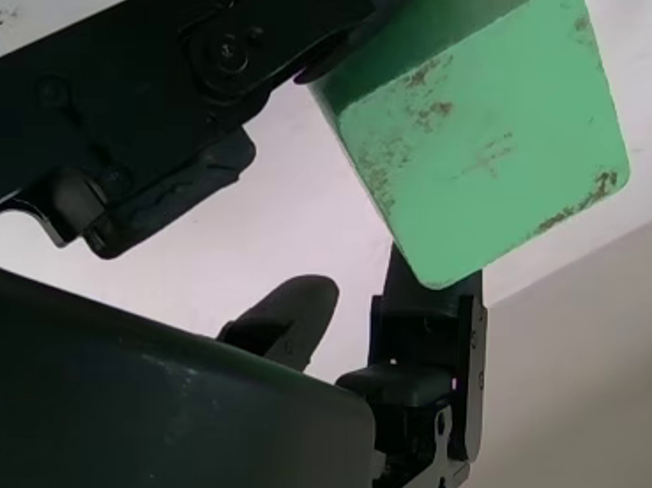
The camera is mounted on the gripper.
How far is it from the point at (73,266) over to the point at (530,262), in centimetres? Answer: 46.8
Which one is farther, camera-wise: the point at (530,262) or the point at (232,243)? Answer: point at (530,262)
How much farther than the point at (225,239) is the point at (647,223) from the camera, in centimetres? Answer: 36.8
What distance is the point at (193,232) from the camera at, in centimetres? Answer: 38.9
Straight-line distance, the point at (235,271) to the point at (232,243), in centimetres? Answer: 3.0
